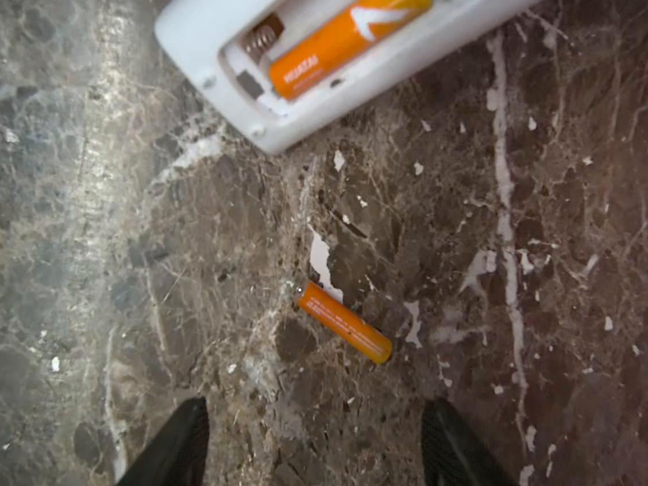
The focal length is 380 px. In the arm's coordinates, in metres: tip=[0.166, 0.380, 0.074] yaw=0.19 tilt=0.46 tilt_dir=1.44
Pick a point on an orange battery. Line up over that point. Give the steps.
Orange battery: pixel (318, 304)
Going straight down, the gripper lands at: (284, 329)
Offset right in the picture ~ 0.012 m
Offset up in the picture ~ 0.012 m
Picture right, in the arm's axes = (cos(yaw), sin(yaw)) = (cos(0.19), sin(0.19)) = (0.982, 0.189)
Picture up, in the arm's axes = (-sin(yaw), cos(yaw)) = (-0.189, 0.982)
Move = offset right * picture right + offset up * picture up = 0.012 * (0.982, 0.189) + 0.012 * (-0.189, 0.982) = (0.010, 0.014) m
New position = tip + move = (0.166, 0.380) + (0.010, 0.014) = (0.176, 0.394) m
Distance to move = sqrt(0.010**2 + 0.014**2) = 0.017 m
Lined up before the move (within 0.02 m)? 0.017 < 0.02, so yes
